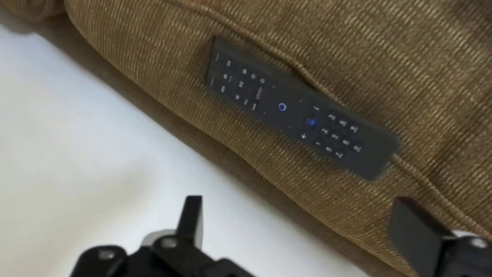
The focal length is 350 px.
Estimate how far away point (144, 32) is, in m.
0.322
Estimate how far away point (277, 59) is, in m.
0.299
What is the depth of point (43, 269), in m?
0.440
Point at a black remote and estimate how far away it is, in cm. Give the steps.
Position in the image: (302, 109)
Edges: (209, 61), (388, 162)
Apparent span = sqrt((388 - 209)**2 + (162 - 61)**2) = 206 px
Real span ~ 17.7 cm
Distance from the camera = focal length * real span / apparent span = 350 * 17.7 / 206 = 30.1 cm
